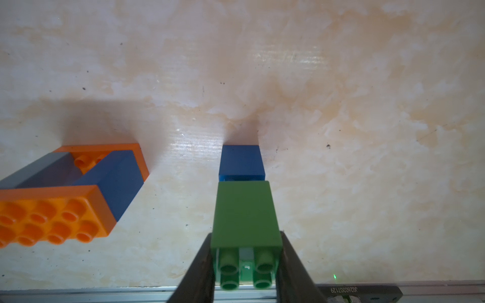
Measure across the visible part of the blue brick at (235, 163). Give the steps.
Real span ≈ 3.0 cm
Opposite edges: (220, 163), (262, 163)
Span in pixels = 262 − 220 = 42 px
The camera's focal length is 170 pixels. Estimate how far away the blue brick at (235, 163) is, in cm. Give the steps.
Distance from the camera = focal length × real span / span in pixels = 170 × 3.0 / 42 = 12.1 cm
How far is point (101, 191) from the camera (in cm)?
10.2
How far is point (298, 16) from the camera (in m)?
0.109
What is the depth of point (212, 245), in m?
0.063
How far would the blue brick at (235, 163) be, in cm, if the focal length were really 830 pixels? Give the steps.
Distance from the camera = focal length × real span / span in pixels = 830 × 3.0 / 42 = 59.3 cm
